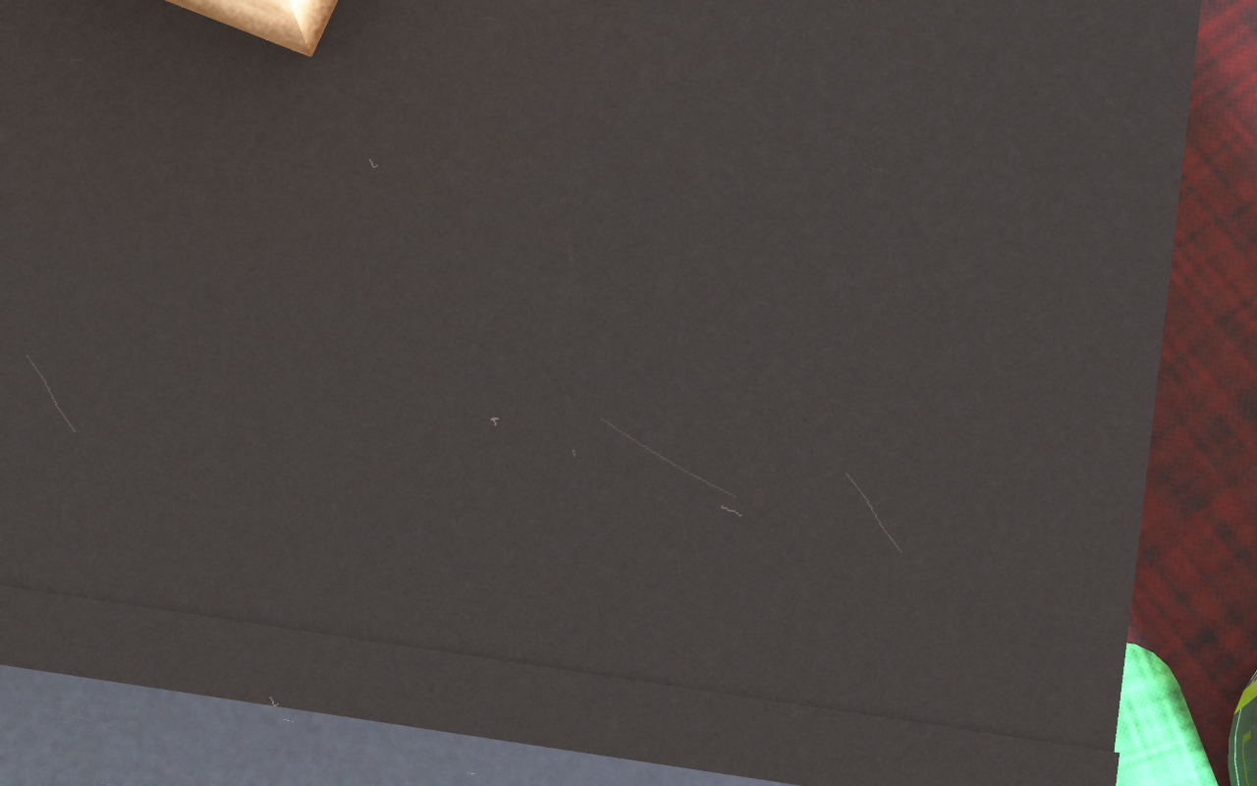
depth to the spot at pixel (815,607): 30 cm
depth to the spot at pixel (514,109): 32 cm
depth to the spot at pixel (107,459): 31 cm
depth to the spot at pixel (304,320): 31 cm
